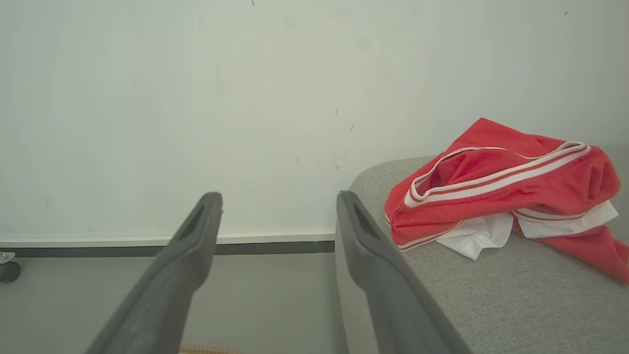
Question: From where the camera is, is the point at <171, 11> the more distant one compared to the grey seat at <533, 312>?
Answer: Yes

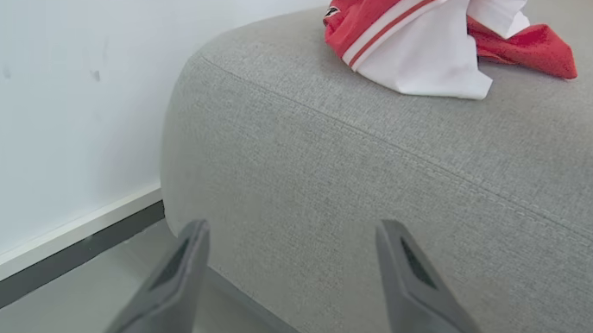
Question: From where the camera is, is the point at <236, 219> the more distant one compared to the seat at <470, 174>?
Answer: Yes

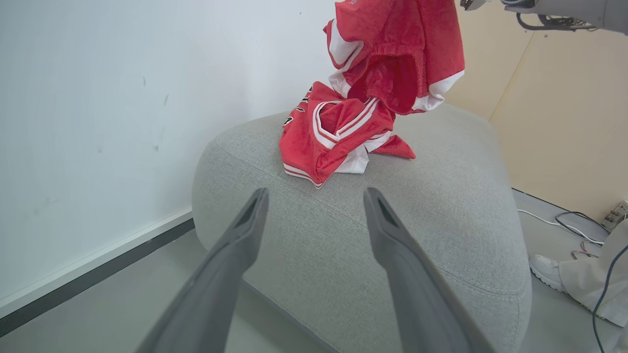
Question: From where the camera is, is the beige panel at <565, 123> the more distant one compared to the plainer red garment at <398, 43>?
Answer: Yes

